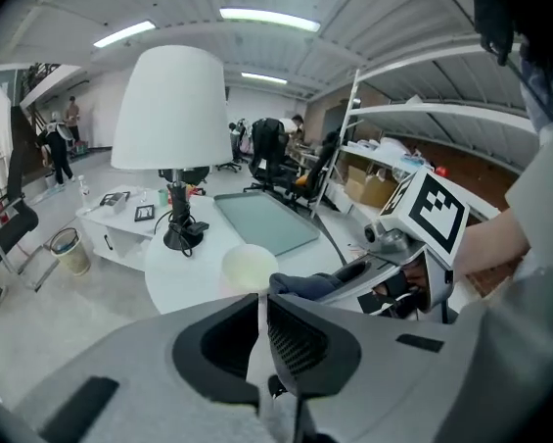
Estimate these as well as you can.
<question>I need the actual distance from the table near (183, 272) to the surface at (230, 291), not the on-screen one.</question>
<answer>138 mm</answer>
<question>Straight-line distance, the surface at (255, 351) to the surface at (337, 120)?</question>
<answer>2723 mm</answer>
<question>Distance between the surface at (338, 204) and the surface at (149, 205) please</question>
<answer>2476 mm</answer>
